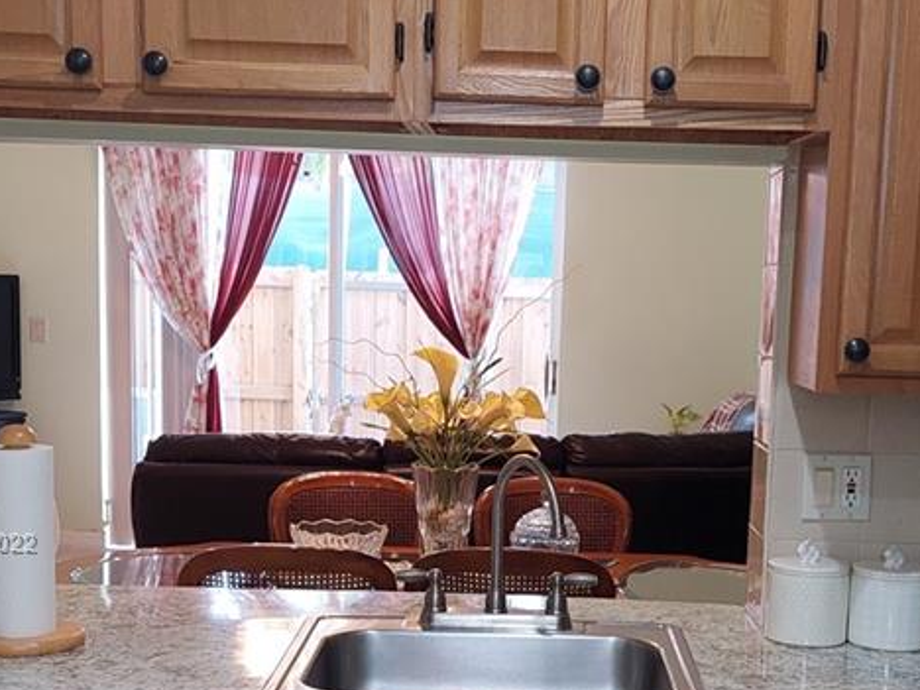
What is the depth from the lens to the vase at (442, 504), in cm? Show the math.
Opposite edges: (425, 464), (425, 556)
Actual size across the line of sight: about 22.3 cm
Size in the image = 556 - 464 = 92 px
Focal length: about 1640 px
Distance = focal length * actual size / size in the image = 1640 * 22.3 / 92 = 397.5 cm
